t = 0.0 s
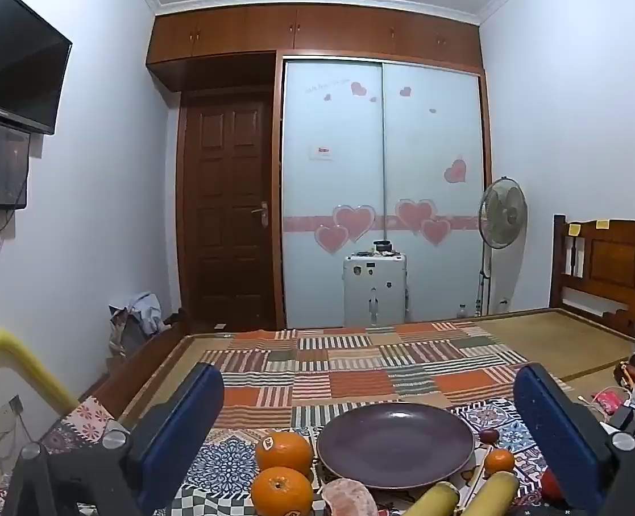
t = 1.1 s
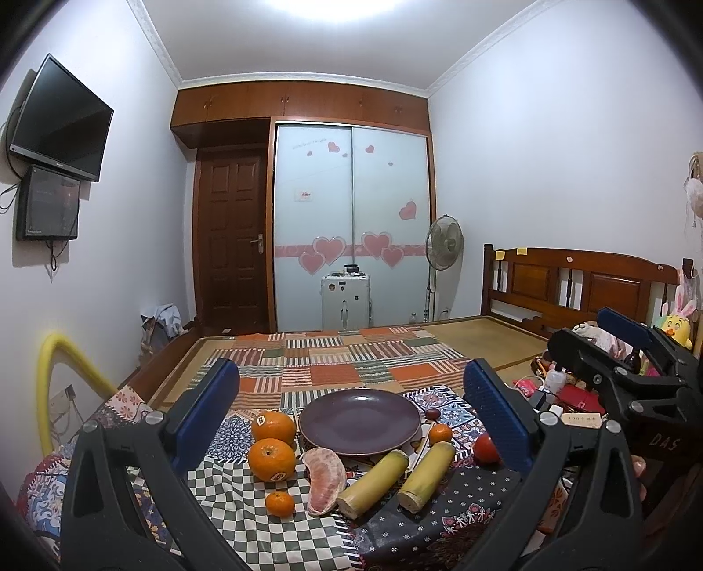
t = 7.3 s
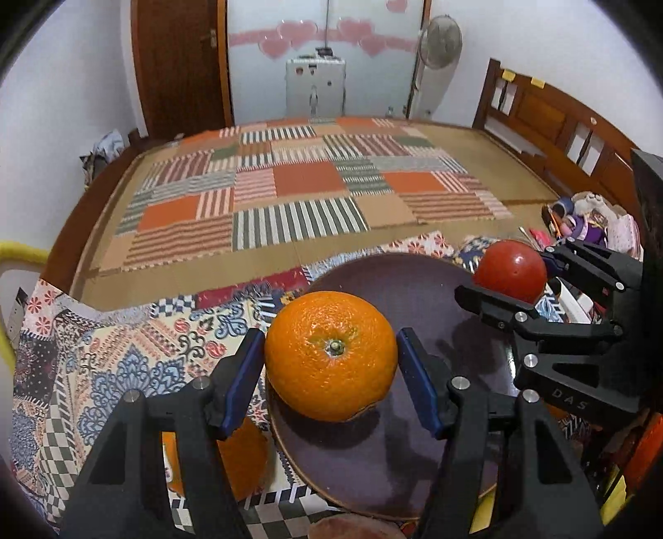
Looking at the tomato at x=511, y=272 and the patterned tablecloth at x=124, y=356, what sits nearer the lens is the tomato.
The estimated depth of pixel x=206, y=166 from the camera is 2ft.
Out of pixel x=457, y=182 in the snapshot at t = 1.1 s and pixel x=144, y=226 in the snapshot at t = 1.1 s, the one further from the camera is pixel x=457, y=182 in the snapshot at t = 1.1 s.
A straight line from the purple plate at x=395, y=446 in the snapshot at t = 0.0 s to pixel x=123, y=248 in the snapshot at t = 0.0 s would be 7ft long.
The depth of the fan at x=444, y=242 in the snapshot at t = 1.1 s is 6ft.
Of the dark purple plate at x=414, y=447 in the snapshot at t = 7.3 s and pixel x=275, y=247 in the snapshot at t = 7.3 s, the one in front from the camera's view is the dark purple plate at x=414, y=447 in the snapshot at t = 7.3 s.
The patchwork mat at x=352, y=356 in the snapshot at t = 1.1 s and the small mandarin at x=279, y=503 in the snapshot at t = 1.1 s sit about 3ft from each other.
